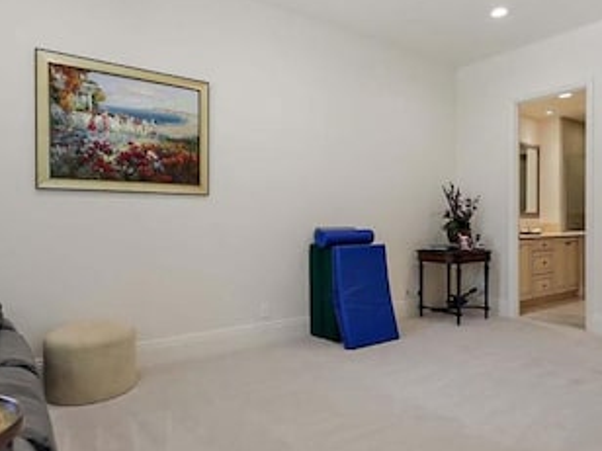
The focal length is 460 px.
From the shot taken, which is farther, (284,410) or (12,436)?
(284,410)

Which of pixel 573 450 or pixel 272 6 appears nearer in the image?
pixel 573 450

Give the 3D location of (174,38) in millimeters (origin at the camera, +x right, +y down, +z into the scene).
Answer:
(-930, -1419, 3544)

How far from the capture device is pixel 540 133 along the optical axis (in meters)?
6.56

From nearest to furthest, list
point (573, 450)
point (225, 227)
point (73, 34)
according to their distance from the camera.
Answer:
point (573, 450), point (73, 34), point (225, 227)

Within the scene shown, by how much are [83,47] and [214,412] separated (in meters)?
2.51

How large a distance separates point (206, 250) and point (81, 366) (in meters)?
1.26

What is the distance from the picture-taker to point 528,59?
468 cm

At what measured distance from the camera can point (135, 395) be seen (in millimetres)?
2862

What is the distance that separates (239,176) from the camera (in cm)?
386

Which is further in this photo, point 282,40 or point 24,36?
point 282,40

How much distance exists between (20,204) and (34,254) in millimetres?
329

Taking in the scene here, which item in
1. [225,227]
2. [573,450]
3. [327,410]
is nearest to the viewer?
[573,450]

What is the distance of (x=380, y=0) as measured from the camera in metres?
3.87

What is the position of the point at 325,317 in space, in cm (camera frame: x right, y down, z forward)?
(23, 79, 404)

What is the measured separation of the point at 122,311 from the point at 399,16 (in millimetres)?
3408

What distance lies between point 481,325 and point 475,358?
1202 mm

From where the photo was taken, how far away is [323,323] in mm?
4065

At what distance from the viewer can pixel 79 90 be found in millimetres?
3173

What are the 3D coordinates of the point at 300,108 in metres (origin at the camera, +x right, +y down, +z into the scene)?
(0.01, -1.07, 4.20)

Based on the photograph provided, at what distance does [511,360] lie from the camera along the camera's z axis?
338 cm

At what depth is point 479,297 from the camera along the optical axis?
5183 millimetres

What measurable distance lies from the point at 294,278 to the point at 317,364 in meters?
0.93
